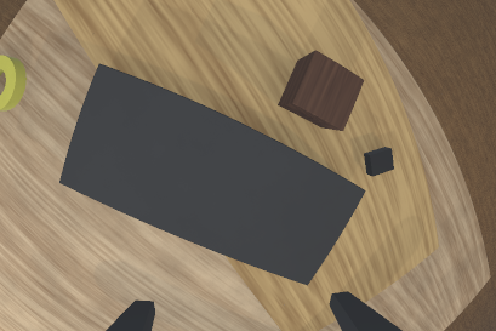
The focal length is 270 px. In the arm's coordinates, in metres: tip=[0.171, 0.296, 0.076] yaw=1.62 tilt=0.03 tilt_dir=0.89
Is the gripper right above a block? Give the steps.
Block: pixel (378, 161)
Where the gripper would land: (226, 203)
Gap right in the picture ≈ 0.159 m
Gap up in the picture ≈ 0.029 m
Picture right, in the arm's axes = (cos(yaw), sin(yaw)) = (cos(1.62), sin(1.62)) = (-0.049, 0.999)
Picture up, in the arm's axes = (-sin(yaw), cos(yaw)) = (-0.999, -0.049)
Move = gap right * picture right + gap up * picture up = 0.159 * (-0.049, 0.999) + 0.029 * (-0.999, -0.049) = (-0.037, 0.157) m
Goal = tip + move = (0.171, 0.296) + (-0.037, 0.157) = (0.134, 0.453) m
Length of the move = sqrt((-0.037)^2 + 0.157^2) = 0.161 m
Lined up (within 0.02 m)? 0.161 >= 0.02, so no
